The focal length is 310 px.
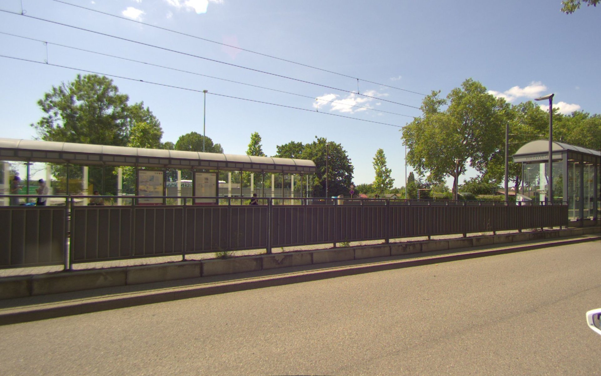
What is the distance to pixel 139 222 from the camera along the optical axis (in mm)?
4462

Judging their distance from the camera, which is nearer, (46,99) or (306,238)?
(306,238)

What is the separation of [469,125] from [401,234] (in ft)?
153

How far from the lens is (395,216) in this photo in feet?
23.0

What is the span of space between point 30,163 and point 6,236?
13.0 m

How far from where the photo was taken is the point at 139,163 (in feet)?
51.4

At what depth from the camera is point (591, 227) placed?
40.4 ft

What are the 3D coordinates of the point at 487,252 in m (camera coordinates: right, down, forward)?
(4.63, 1.50, 7.72)

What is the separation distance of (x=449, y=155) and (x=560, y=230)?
34629mm

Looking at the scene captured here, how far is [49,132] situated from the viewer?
137ft

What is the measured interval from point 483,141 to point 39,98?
5941cm

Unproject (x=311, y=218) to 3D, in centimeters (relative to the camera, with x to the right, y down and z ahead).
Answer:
(16, 52, 592)

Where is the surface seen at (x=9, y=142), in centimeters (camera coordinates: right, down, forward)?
(-1150, -179, 1206)

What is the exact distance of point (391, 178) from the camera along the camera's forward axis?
1761 inches

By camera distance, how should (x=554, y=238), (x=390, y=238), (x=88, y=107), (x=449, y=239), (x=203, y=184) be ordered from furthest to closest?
1. (x=88, y=107)
2. (x=203, y=184)
3. (x=554, y=238)
4. (x=449, y=239)
5. (x=390, y=238)

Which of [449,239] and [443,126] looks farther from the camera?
[443,126]

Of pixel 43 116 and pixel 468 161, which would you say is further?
pixel 468 161

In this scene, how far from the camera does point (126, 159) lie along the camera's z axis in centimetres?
1385

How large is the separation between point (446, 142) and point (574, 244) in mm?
34817

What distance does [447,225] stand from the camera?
7.98 metres

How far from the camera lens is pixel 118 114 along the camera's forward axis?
135 feet

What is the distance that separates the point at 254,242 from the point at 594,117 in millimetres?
86590

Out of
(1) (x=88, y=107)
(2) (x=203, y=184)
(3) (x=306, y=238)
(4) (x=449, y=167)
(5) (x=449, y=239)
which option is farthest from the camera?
(4) (x=449, y=167)
